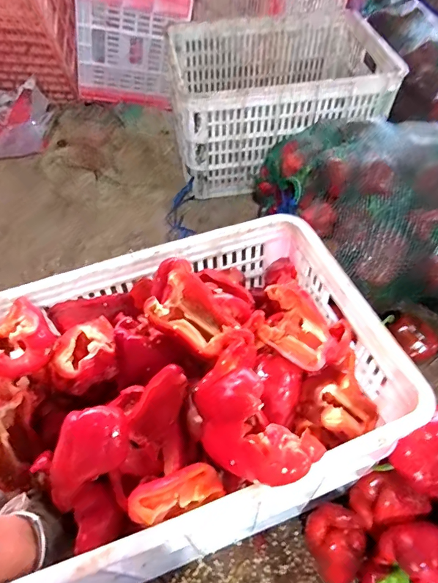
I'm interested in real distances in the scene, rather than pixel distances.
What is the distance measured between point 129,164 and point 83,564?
37.47 inches

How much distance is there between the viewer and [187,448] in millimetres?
485

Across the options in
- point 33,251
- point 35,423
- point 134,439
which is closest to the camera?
point 134,439

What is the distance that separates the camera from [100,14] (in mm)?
1017

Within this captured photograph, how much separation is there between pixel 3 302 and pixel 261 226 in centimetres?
37.9

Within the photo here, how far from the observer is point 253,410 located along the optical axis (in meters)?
0.377

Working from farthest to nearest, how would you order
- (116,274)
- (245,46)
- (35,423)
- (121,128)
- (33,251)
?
1. (121,128)
2. (245,46)
3. (33,251)
4. (116,274)
5. (35,423)

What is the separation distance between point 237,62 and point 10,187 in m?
0.694

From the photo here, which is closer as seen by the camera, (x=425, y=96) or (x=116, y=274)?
(x=116, y=274)

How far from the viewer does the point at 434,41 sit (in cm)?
102.3

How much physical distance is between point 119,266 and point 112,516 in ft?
1.027

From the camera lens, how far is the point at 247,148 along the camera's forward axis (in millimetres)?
959

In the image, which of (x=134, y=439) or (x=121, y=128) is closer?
(x=134, y=439)

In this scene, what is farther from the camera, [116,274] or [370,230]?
[370,230]

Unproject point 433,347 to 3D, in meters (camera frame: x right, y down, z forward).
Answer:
(0.393, 0.102, 0.750)

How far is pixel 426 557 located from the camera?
48.8 centimetres

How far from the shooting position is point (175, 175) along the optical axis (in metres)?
1.086

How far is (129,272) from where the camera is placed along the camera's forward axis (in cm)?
59.5

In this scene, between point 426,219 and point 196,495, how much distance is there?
1.849 feet

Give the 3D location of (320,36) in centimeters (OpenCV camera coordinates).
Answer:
(27.2, -68.2, 108.9)

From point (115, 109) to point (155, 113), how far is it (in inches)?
4.72

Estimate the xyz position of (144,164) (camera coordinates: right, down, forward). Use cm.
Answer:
(-20.2, -34.4, 110.1)

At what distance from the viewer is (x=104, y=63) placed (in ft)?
3.645
